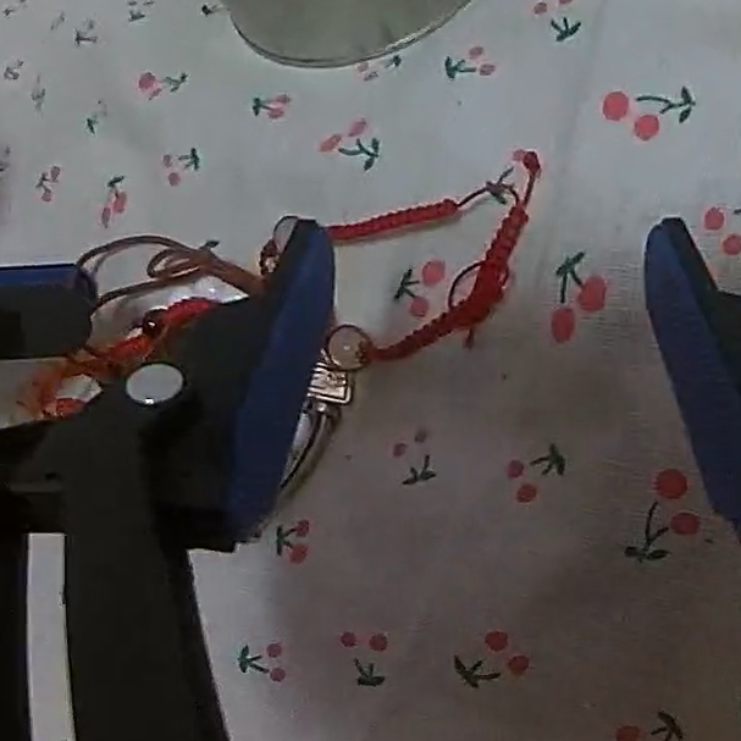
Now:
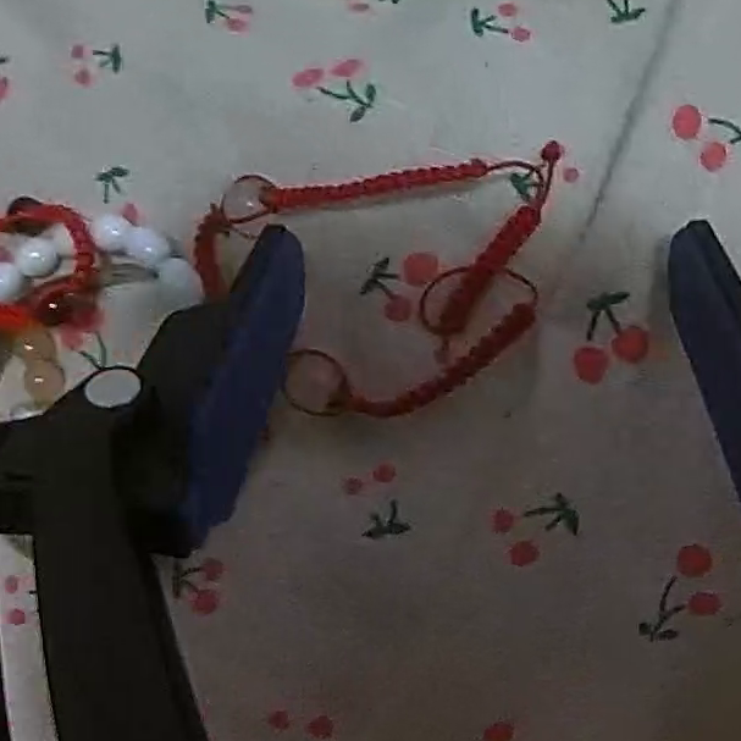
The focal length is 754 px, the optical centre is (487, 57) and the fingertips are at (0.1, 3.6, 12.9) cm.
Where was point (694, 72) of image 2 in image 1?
[621, 67]
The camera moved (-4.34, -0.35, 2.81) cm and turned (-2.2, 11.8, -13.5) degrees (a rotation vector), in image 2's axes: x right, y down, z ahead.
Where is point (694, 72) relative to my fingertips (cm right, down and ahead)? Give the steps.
Match in image 1: (621, 67)
Lens distortion: small
Corrected for the turn = (621, 67) rotated by (2.2, -11.8, 13.5) degrees = (463, 51)
Parallax in x = 463 - 694 = -231 px
Pixels from centre = 463 - 487 = -24 px
Depth = (focal length * move right - pixels from centre * move ahead) / parallax = (754 * (-4.34) - (-24) * 2.81) / (-231) = (-3272.36 - (-67.44)) / (-231) = -3204.92 / (-231) = 13.9 cm
Right of the camera = (x - centre x) * depth / focal length = (694 - 487) * 13.9 / 754 = 3.8 cm
Down from the camera = (y - centre y) * depth / focal length = (72 - 57) * 13.9 / 754 = 0.3 cm
From the fingertips = (right, down, depth) - fingertips = (3.8, 0.3, 13.9) - (0.1, 3.6, 12.9) = (3.7, -3.3, 1.0) cm
Would closing now pinch that exact spot? no
